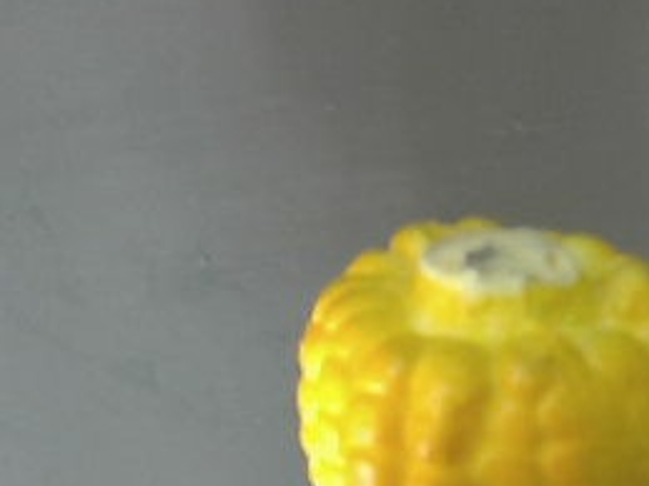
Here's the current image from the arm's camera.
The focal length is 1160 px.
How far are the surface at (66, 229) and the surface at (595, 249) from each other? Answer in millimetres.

150

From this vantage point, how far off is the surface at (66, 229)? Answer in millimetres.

259

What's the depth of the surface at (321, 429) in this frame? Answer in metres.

0.132

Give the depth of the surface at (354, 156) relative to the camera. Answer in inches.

10.0

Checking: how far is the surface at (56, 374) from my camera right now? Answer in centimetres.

27.4

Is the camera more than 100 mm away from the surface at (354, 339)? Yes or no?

Yes.

